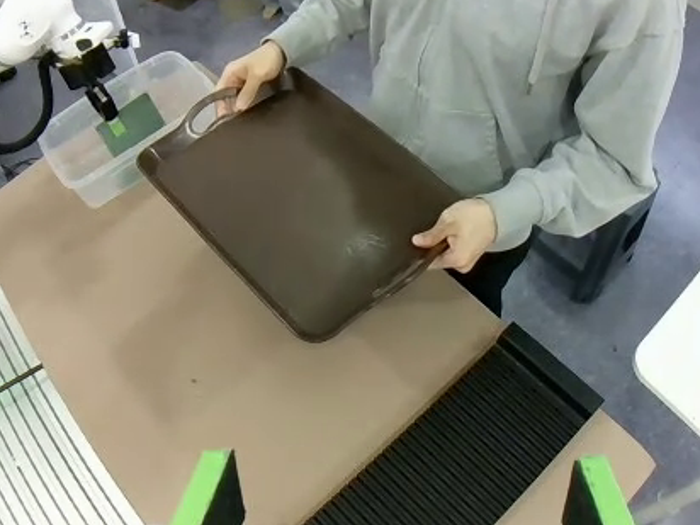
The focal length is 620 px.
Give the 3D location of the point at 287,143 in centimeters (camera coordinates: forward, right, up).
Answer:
(88.2, -9.1, 17.3)

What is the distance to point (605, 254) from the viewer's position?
5.686 feet

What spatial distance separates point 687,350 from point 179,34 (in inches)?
102.43

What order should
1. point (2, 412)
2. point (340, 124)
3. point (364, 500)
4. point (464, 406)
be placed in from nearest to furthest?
point (364, 500) → point (464, 406) → point (340, 124) → point (2, 412)

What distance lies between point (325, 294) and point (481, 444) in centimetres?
30.1

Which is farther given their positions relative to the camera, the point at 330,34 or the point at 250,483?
the point at 330,34

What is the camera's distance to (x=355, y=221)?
2.664 feet

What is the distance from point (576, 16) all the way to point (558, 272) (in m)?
1.46

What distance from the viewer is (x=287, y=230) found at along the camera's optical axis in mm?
802

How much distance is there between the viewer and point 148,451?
2.742ft

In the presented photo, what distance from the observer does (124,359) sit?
916 mm

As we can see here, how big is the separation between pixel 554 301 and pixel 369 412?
1.27 metres

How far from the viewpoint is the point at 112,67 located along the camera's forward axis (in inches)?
39.44

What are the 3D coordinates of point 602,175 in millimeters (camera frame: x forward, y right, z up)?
(776, 338, 120)

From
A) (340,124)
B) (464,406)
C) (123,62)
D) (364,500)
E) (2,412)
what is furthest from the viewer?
(123,62)

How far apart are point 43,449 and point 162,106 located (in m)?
0.71

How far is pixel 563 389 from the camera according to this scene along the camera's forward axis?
32.48 inches

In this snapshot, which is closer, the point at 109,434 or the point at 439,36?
the point at 439,36

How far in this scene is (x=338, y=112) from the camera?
0.91 metres

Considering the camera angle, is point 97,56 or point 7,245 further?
point 7,245

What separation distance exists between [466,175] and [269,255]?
1.127ft

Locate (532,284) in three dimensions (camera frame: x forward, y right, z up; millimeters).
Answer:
(1986, 608, -71)

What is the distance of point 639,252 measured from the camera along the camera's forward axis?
6.661ft
